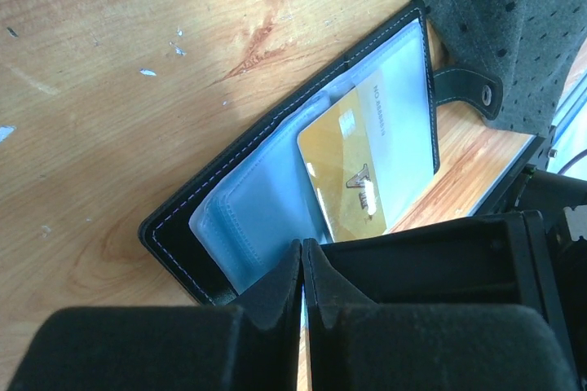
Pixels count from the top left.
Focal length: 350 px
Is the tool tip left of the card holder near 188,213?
No.
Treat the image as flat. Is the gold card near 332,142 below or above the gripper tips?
Above.
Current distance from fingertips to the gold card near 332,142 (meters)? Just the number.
0.044
